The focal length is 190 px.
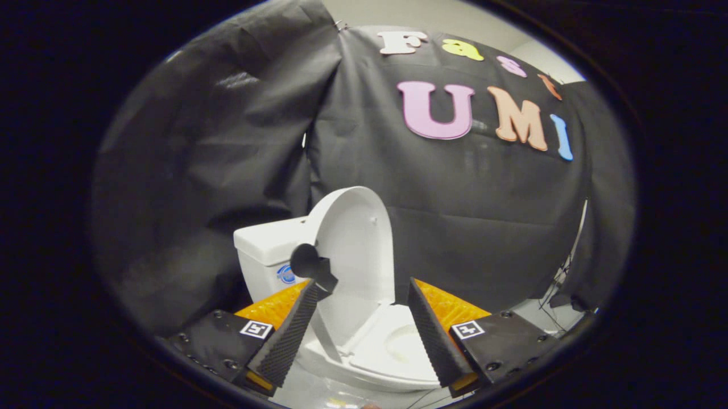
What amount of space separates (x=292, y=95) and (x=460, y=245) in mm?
866

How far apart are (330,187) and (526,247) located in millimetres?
904

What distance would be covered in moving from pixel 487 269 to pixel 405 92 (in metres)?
0.91

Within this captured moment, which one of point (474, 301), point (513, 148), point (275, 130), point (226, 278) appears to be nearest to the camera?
point (226, 278)

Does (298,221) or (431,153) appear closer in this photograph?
(298,221)

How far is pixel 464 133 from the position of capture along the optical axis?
59.1 centimetres

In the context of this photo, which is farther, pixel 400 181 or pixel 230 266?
pixel 400 181

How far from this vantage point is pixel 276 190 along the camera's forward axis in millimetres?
494

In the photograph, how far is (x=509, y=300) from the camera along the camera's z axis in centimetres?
65.9

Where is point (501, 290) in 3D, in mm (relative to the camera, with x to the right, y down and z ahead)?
(642, 434, 650)

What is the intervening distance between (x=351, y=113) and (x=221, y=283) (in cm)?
77.5

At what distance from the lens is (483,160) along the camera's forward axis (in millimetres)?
593

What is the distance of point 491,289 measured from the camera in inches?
25.84

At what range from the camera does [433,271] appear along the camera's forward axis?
0.69m

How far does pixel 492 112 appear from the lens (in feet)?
1.76

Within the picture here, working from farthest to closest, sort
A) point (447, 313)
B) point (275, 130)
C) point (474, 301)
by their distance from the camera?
point (474, 301)
point (275, 130)
point (447, 313)

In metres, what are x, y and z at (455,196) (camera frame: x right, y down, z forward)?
(0.320, -0.064, 0.631)

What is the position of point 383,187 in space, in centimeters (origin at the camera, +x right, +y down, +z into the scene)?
(5.7, -10.3, 67.7)

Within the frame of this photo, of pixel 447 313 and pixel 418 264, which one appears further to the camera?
pixel 418 264

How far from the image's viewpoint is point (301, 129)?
56.0cm

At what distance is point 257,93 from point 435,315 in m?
0.63

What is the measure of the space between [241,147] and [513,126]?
969mm

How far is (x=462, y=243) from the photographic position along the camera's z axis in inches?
25.49
